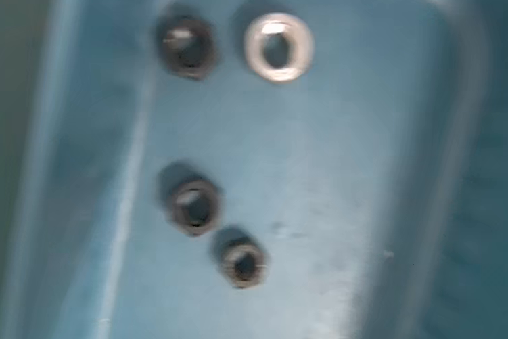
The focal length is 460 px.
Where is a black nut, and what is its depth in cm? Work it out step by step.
Position in the image: (185, 38)
Opposite edges: (161, 54), (214, 42)
Apparent span = √((214 - 161)² + (54 - 42)²) = 54 px
True span ≈ 2.1 cm
Distance from the camera = focal length × true span / apparent span = 460 × 2.1 / 54 = 17.9 cm
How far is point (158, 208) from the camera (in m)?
0.190
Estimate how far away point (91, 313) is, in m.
0.191
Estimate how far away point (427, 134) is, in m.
0.194
